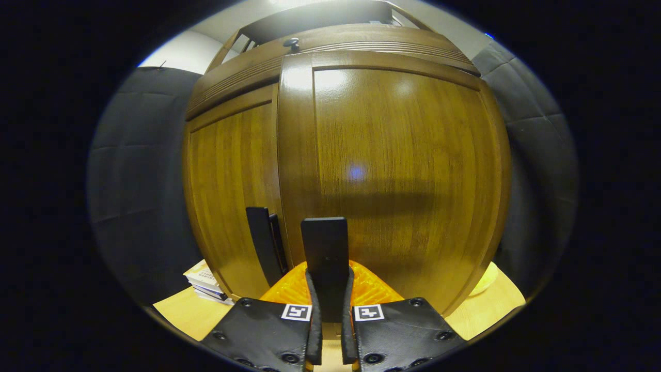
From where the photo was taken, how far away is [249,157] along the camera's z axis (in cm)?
20.0

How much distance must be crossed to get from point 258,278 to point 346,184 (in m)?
0.254

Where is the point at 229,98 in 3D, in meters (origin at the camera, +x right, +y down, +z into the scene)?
(-0.171, -0.172, 0.200)

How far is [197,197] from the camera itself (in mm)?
236

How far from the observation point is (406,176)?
0.448 feet

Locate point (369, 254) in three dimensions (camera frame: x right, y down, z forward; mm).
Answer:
(39, 76, 156)

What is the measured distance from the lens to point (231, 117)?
0.198 m

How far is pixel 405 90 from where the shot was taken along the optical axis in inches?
4.66

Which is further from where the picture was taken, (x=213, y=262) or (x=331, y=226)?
(x=213, y=262)

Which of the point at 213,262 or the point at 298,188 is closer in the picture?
the point at 298,188

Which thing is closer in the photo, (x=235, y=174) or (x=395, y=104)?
(x=395, y=104)

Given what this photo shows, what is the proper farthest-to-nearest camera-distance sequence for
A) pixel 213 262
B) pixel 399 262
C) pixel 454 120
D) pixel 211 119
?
1. pixel 213 262
2. pixel 211 119
3. pixel 399 262
4. pixel 454 120

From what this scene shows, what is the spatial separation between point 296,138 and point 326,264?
11.9 cm

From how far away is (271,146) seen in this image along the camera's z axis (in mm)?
191

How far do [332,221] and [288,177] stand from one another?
0.062 metres

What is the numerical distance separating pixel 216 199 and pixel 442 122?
0.324 m

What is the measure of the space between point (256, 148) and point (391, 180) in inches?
6.63

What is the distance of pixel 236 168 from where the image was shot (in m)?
0.206

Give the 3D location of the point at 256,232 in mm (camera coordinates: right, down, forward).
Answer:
(-86, 56, 171)

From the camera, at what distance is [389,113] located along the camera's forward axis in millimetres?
126

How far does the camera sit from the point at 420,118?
0.123 metres

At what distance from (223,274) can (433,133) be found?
45.5cm

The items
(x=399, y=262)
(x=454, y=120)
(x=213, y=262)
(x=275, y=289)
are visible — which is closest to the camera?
(x=275, y=289)
